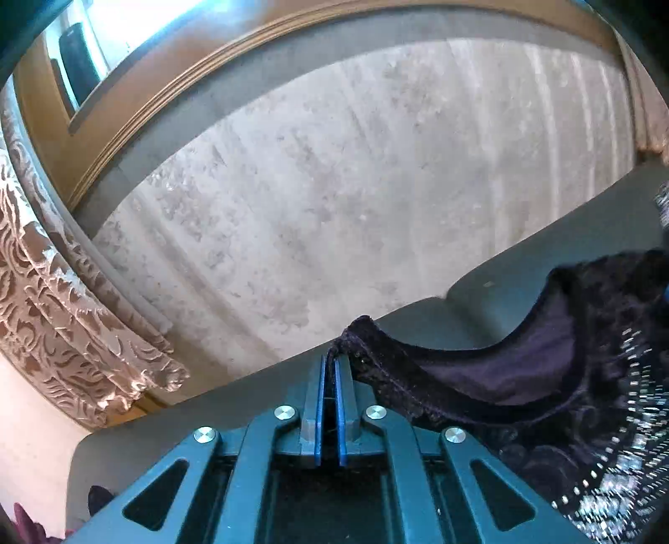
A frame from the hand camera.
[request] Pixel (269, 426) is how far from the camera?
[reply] 67 mm.
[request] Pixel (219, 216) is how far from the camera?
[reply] 350 mm.
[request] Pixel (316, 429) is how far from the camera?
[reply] 67 mm.
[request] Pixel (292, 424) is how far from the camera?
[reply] 70 mm.
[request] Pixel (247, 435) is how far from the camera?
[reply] 62 mm.
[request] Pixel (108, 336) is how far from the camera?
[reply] 319 mm.
